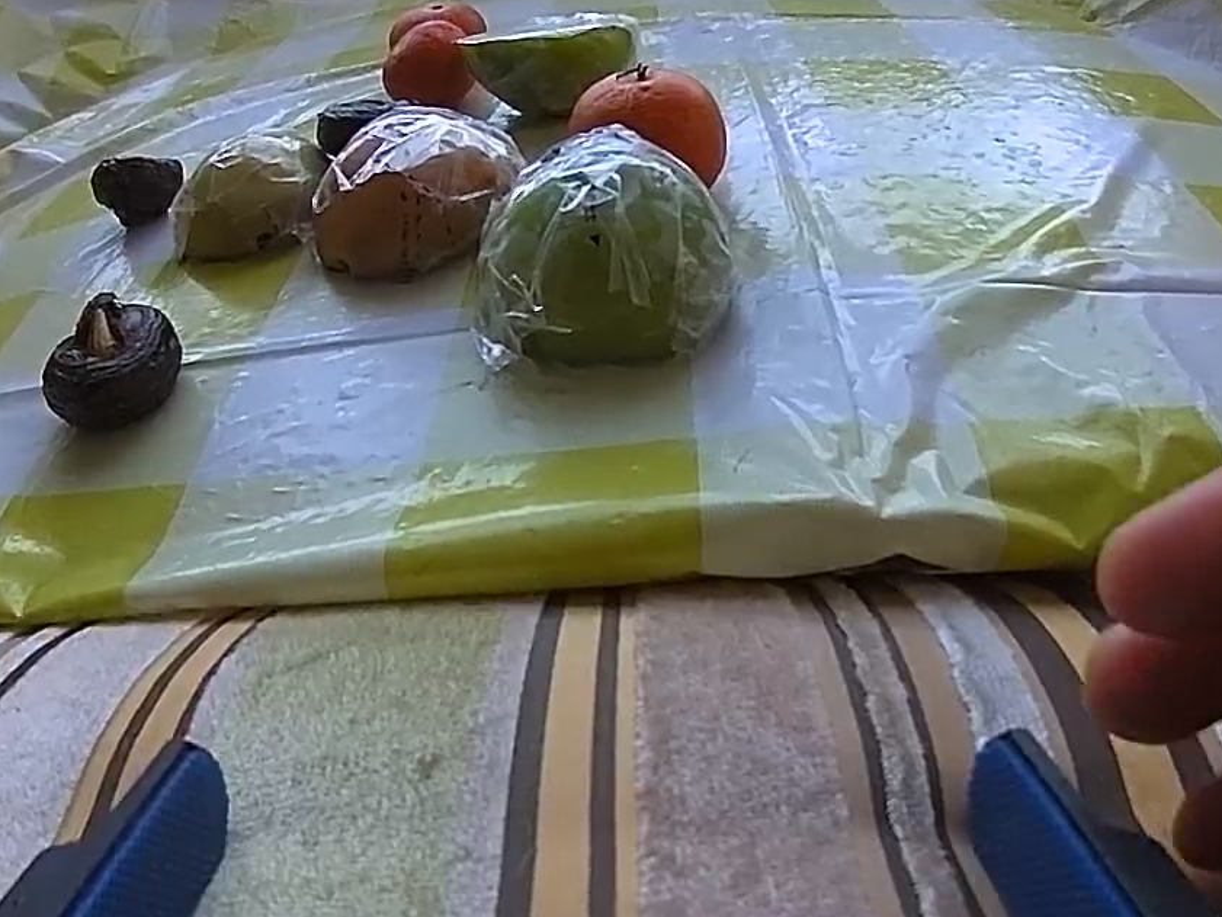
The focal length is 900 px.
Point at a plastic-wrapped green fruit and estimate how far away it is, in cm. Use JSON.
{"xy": [606, 256], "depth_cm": 18.4}
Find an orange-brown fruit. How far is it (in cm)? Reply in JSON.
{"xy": [663, 105], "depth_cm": 22.2}
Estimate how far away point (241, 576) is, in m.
0.17
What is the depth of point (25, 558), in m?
0.18
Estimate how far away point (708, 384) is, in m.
0.19
